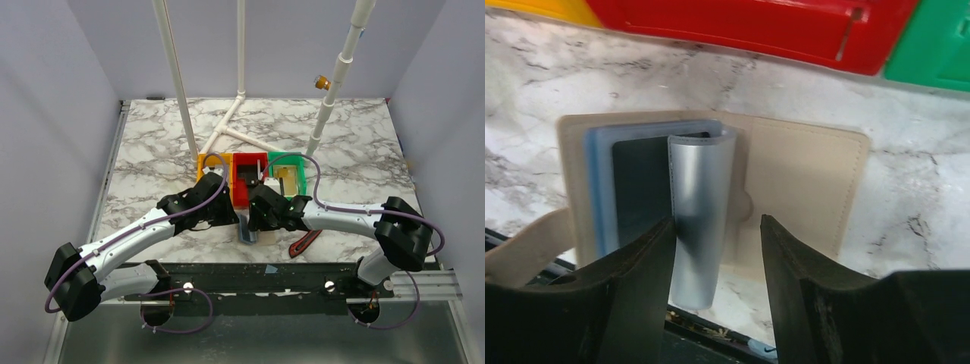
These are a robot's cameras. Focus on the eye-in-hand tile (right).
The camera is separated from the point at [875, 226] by 16.1 centimetres.
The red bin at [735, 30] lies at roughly 11.3 centimetres from the camera.
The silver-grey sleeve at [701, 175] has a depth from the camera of 13.8 centimetres.
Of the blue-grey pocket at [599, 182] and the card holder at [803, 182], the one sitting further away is the card holder.
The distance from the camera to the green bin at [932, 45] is 8.9 centimetres.
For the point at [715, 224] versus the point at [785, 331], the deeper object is the point at [715, 224].
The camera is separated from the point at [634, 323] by 8.2 centimetres.
